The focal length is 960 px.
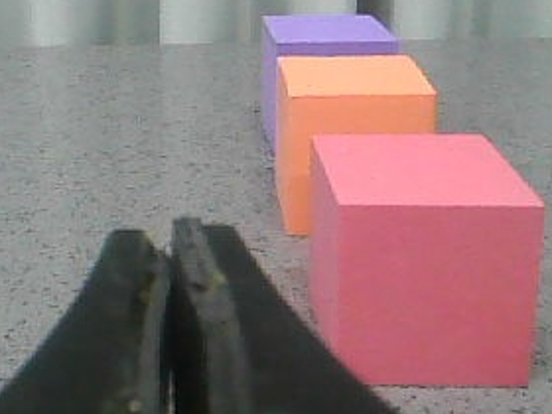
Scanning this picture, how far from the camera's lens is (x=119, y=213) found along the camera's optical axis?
0.420 metres

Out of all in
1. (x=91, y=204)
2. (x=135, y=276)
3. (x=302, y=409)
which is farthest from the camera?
(x=91, y=204)

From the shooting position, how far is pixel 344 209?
28.9 centimetres

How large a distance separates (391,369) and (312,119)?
11.5cm

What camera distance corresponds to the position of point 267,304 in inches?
3.95

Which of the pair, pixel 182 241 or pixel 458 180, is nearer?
pixel 182 241

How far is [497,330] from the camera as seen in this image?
0.309 metres

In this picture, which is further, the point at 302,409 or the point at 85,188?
the point at 85,188

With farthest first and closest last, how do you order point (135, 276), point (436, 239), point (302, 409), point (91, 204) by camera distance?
1. point (91, 204)
2. point (436, 239)
3. point (135, 276)
4. point (302, 409)

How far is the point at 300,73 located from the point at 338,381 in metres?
0.332

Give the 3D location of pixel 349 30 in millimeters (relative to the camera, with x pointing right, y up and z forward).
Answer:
(38, 89, 492)

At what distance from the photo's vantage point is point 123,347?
90 mm

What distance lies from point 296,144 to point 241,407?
1.032 ft

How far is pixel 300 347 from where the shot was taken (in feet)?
0.301

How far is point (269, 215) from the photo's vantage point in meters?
0.424

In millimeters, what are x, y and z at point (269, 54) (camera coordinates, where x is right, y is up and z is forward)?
(-3, 79, 498)

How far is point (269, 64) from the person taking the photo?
0.499 metres

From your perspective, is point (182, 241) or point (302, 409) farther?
point (182, 241)

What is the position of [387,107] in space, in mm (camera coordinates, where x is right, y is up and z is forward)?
(44, 39, 388)

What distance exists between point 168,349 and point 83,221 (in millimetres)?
308

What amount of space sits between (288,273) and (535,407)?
10.4 cm

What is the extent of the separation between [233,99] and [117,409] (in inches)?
19.76

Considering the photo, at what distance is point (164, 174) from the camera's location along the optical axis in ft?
1.524
